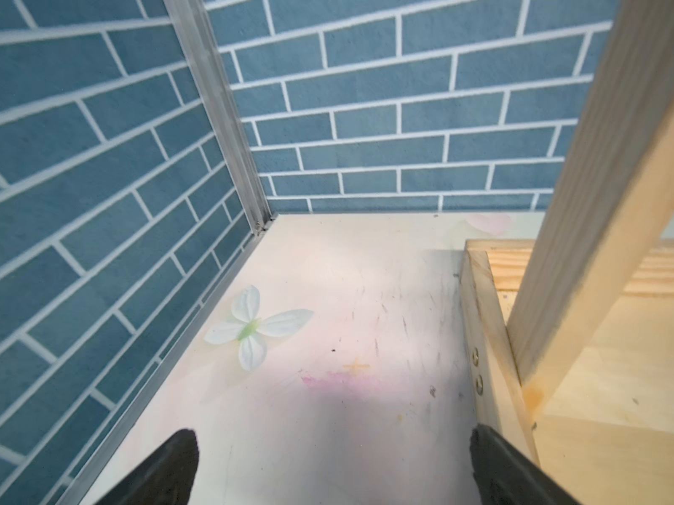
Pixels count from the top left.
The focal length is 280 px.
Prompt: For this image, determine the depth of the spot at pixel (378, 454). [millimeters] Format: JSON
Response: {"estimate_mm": 187}

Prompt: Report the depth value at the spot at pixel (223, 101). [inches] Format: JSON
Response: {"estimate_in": 15.7}

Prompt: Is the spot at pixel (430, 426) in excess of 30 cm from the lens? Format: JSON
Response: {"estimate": false}

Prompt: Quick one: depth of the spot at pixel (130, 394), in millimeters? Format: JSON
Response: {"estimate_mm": 308}

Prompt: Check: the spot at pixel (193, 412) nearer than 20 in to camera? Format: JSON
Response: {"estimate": true}

